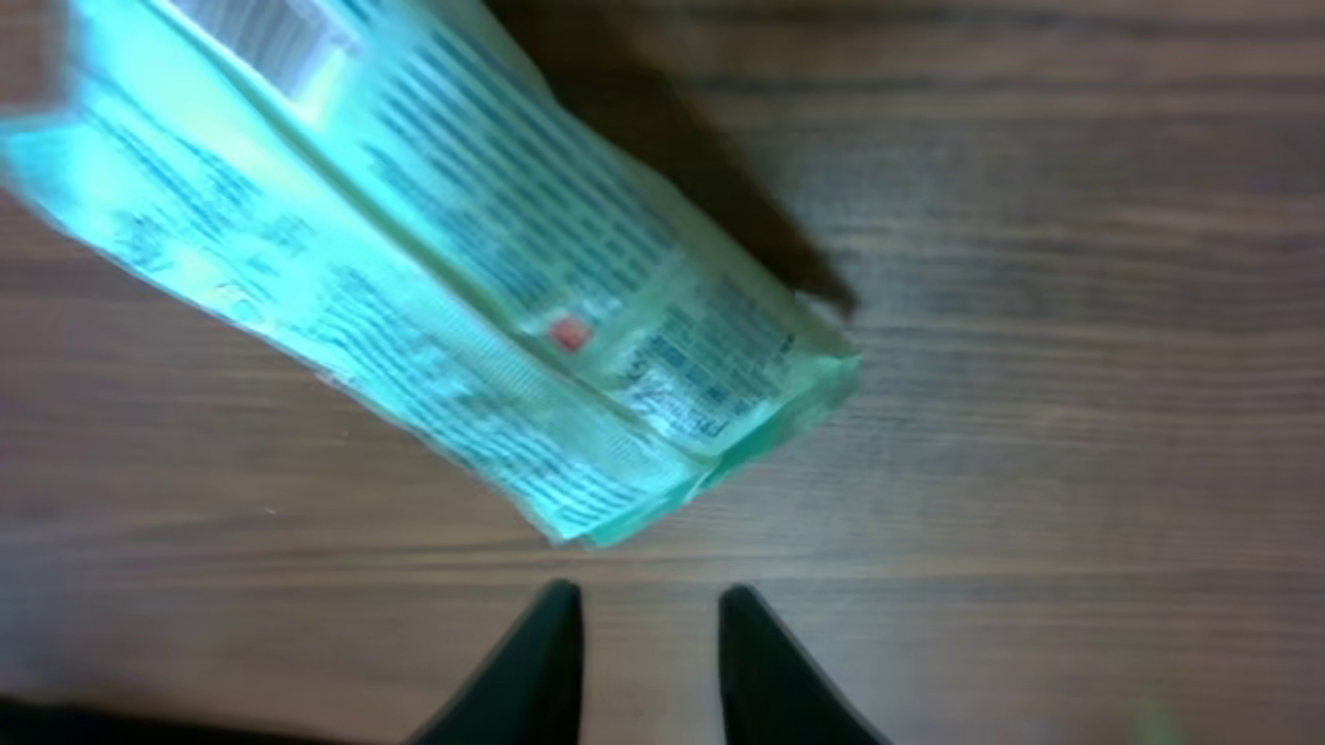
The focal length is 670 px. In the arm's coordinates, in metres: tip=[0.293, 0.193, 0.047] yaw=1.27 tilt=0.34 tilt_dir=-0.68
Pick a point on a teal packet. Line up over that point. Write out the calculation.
Teal packet: pixel (319, 158)
Going straight down, the gripper lands at: (671, 503)
Gap right in the image: about -0.045 m
Gap up in the image: about 0.053 m
Image right, in the arm's axes = (cos(yaw), sin(yaw)) = (cos(1.27), sin(1.27)) = (0.296, 0.955)
Image up, in the arm's axes = (-sin(yaw), cos(yaw)) = (-0.955, 0.296)
Move = gap right * image right + gap up * image up = -0.045 * (0.296, 0.955) + 0.053 * (-0.955, 0.296) = (-0.064, -0.027) m
New position = tip + move = (0.293, 0.193) + (-0.064, -0.027) = (0.229, 0.166) m
Length of the move = sqrt((-0.064)^2 + (-0.027)^2) = 0.069 m
Lined up to begin with (within 0.02 m)? 0.069 >= 0.02, so no
